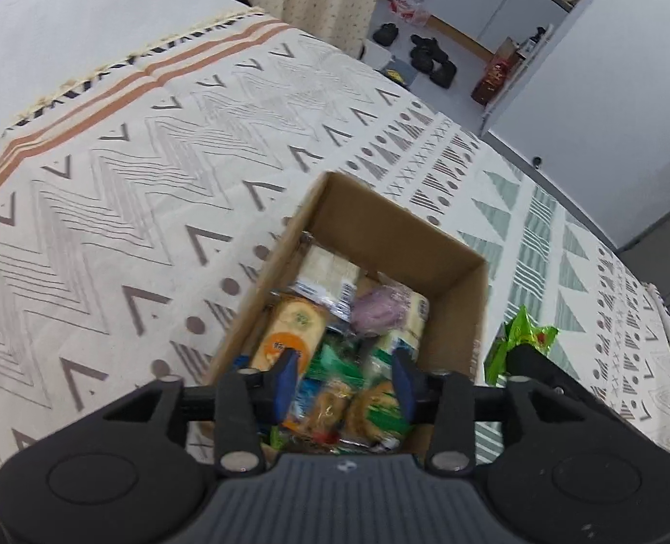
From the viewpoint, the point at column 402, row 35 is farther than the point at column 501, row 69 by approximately thirty-one centimetres.
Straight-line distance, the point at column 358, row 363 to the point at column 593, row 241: fifty-seven centimetres.
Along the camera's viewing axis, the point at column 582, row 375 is thirty-nine centimetres out.
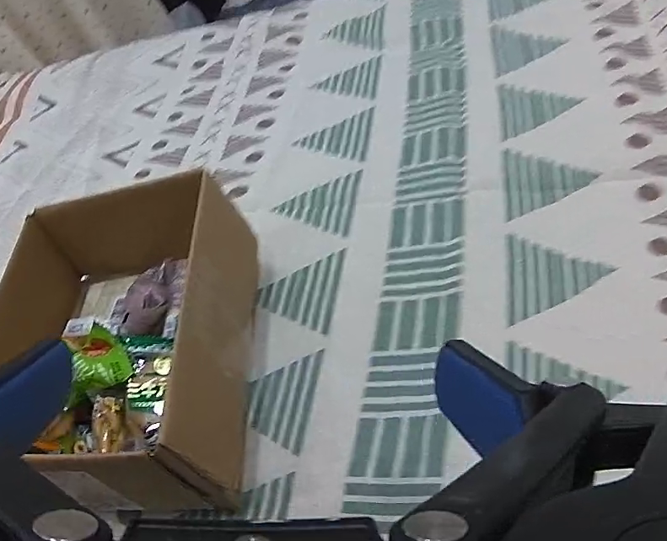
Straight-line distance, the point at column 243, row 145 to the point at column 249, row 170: four centimetres.
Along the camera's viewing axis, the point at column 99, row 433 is thirty-five centimetres out.
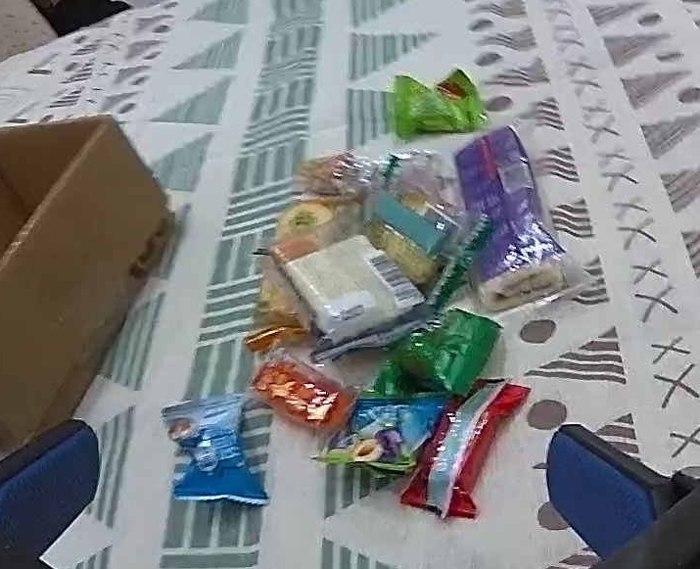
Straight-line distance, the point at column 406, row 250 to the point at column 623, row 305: eleven centimetres.
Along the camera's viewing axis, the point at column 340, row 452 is thirty-two centimetres out.
